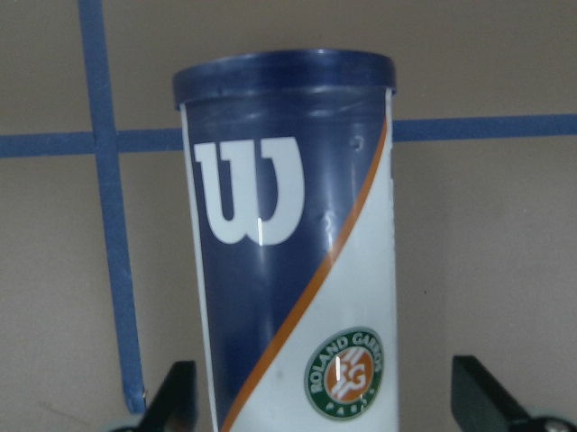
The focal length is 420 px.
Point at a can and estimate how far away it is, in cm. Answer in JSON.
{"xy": [287, 130], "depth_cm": 11.6}
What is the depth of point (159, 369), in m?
0.20
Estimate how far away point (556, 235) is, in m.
0.20
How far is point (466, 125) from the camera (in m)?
0.19
